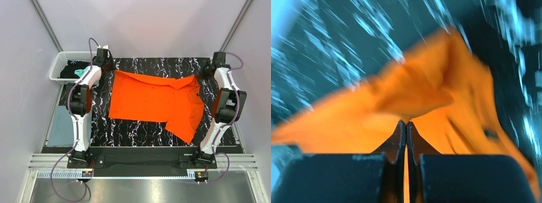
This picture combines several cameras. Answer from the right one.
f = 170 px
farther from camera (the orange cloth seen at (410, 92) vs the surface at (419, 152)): orange cloth seen at (410, 92)
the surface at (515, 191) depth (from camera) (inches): 1
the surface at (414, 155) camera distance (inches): 3
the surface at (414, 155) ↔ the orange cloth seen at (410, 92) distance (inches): 8
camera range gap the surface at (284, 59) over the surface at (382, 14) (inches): 7
